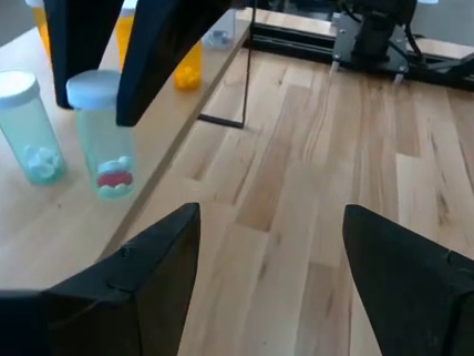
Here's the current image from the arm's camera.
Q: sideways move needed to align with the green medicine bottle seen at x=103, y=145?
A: Around 7.6 cm to the left.
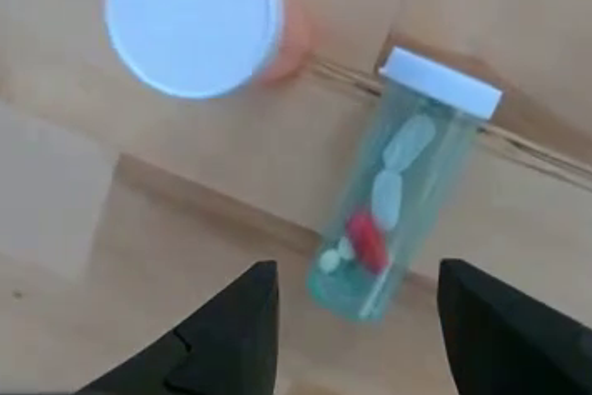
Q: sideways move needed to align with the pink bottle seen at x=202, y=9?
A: Around 2.7 cm to the left.
